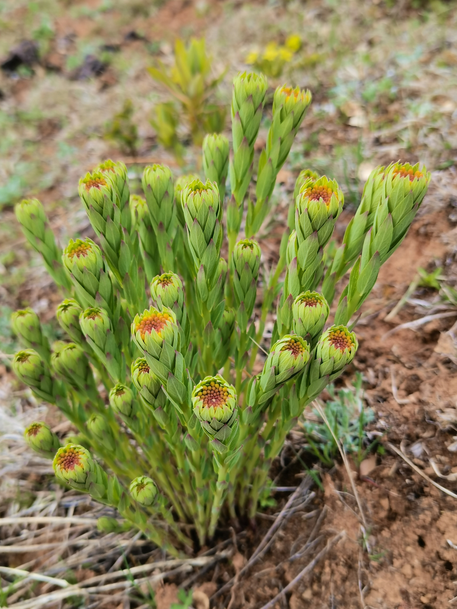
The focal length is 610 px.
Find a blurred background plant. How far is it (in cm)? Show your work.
Position in the image: (187, 95)
Opposite edges: (179, 157), (193, 38)
Size in pixels = sqrt((193 - 179)^2 + (157 - 38)^2) = 120 px
Actual size ≈ 11.5 cm
Depth = focal length * actual size / size in pixels = 610 * 11.5 / 120 = 58.5 cm
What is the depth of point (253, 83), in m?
0.267
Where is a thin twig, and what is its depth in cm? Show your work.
Position in the image: (345, 461)
Opposite edges: (315, 400), (367, 528)
Size in pixels = sqrt((367 - 315)^2 + (528 - 400)^2) = 138 px
Actual size ≈ 7.7 cm
Depth = focal length * actual size / size in pixels = 610 * 7.7 / 138 = 34.0 cm
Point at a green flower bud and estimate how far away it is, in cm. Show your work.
Position in the image: (204, 224)
Opposite edges: (197, 180), (211, 285)
Size in pixels = sqrt((211 - 197)^2 + (285 - 180)^2) = 106 px
Actual size ≈ 4.4 cm
Depth = focal length * actual size / size in pixels = 610 * 4.4 / 106 = 25.3 cm
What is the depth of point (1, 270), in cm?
57.7
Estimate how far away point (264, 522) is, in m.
0.339
